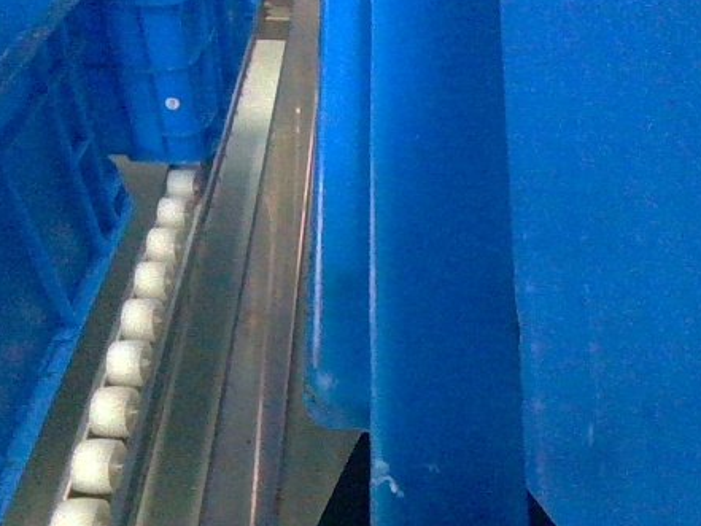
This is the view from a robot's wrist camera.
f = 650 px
Depth comparison of the spot at <615, 216> and the spot at <441, 525>: the farther is the spot at <615, 216>.
From the look of it, the spot at <593, 351> is 23 cm from the camera.
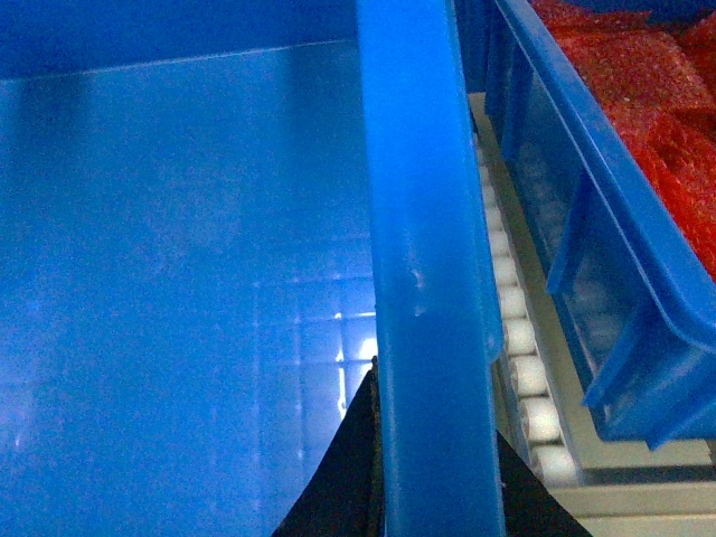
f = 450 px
Depth comparison of the spot at <131, 507> and the spot at <186, 279>: the farther is the spot at <186, 279>.
From the look of it, the spot at <280, 86> is 27 cm from the camera.
